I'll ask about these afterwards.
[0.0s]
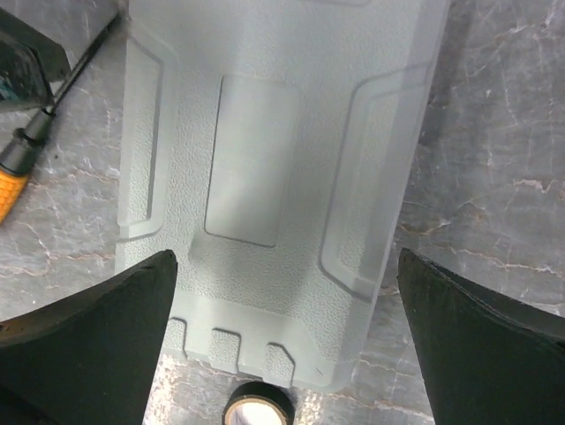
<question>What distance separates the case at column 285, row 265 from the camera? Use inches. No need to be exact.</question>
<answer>I'd say 6 inches.</answer>
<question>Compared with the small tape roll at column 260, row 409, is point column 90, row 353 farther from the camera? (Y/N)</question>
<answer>N</answer>
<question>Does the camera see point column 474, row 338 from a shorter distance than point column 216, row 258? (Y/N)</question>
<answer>Y</answer>
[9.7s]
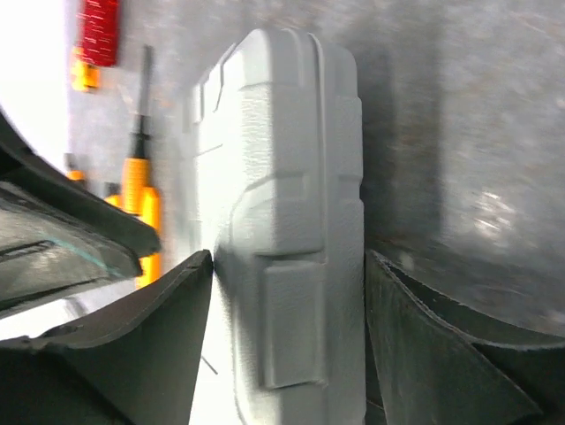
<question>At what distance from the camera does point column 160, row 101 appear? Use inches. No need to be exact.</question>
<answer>About 14 inches.</answer>
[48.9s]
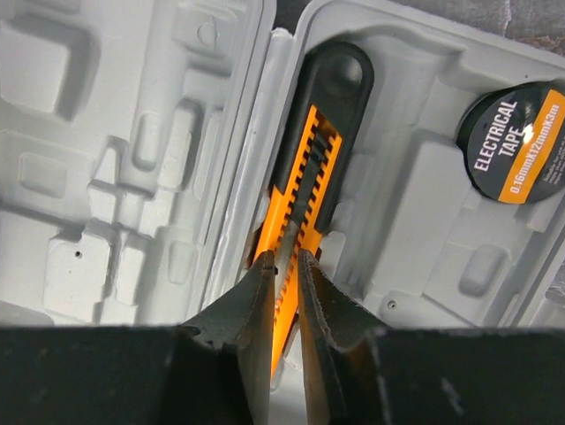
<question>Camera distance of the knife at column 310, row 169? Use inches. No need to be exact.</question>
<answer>About 6 inches.</answer>
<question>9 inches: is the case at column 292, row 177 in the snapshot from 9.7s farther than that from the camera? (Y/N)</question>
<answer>N</answer>
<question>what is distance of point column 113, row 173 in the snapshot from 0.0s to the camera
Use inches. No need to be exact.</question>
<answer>The camera is 9 inches from point column 113, row 173 in the snapshot from 0.0s.</answer>
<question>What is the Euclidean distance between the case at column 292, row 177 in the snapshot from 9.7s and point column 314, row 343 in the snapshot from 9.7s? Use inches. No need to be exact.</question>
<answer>Close to 2 inches.</answer>
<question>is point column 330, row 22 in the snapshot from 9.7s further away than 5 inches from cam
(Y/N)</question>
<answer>Y</answer>
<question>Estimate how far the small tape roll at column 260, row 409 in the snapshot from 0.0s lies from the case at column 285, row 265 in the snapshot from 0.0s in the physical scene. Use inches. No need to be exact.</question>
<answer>It comes to 4 inches.</answer>
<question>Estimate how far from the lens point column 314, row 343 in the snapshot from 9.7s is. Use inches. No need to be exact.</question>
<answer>It's 5 inches away.</answer>
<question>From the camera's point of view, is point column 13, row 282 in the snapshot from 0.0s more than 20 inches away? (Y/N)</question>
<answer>N</answer>
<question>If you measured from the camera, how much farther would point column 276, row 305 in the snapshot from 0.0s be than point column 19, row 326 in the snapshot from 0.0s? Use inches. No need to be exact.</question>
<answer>Around 3 inches deeper.</answer>
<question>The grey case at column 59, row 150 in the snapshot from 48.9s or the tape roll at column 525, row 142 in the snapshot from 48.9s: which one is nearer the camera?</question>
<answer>That's the tape roll.</answer>
